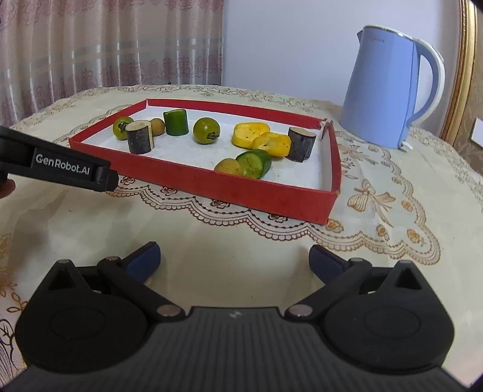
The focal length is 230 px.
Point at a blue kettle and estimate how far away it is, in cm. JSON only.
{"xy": [378, 110], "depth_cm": 33.0}
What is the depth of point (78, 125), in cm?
35.7
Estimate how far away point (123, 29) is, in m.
0.76
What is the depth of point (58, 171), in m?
0.09
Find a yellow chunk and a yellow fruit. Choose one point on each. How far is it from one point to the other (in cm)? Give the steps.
Yellow chunk: pixel (277, 144), depth ≈ 23.9 cm
Yellow fruit: pixel (230, 166), depth ≈ 19.9 cm
Gap across the image ≈ 5.8 cm
Depth gap = 23.9 − 19.9 = 4.0 cm
Distance = √(gap across the image² + depth gap²) = √(5.8² + 4.0²) = 7.0 cm
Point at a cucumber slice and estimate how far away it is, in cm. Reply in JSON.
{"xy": [255, 162], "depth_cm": 20.8}
